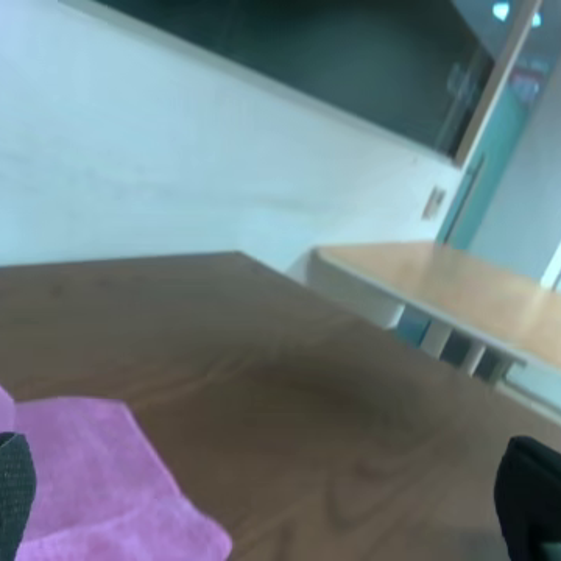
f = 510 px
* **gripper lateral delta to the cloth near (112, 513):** 4.4 inches left
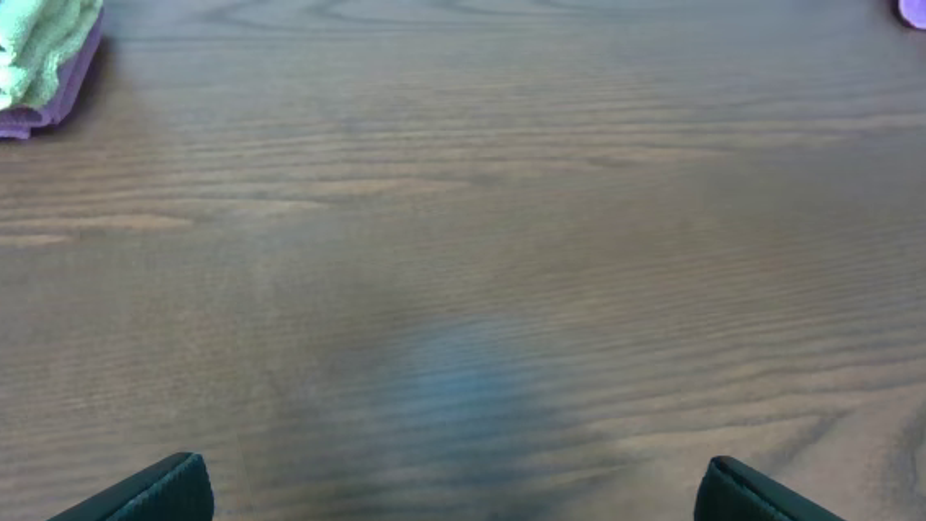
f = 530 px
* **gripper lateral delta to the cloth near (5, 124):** 10.4 inches left
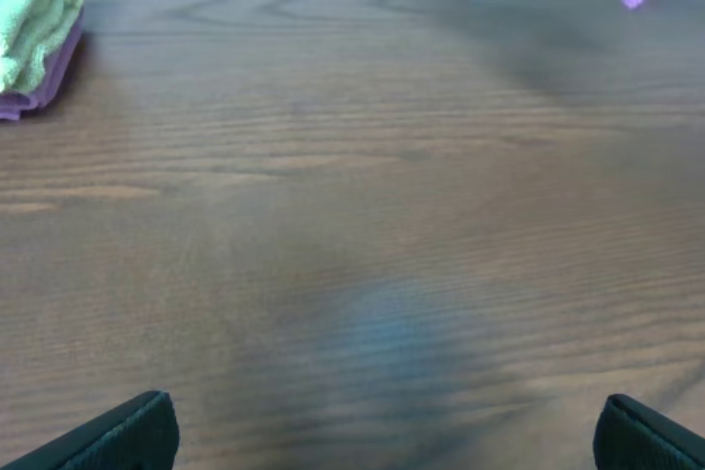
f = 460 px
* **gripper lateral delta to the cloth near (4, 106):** 10.2 inches left
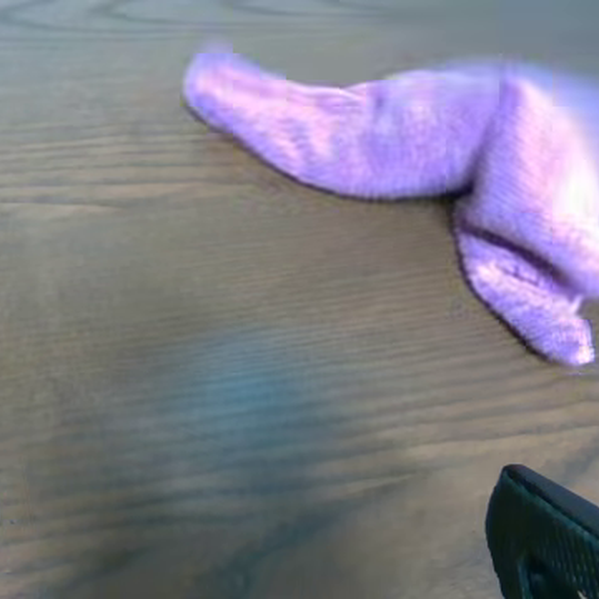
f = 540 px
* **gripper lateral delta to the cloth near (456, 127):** 4.7 inches right
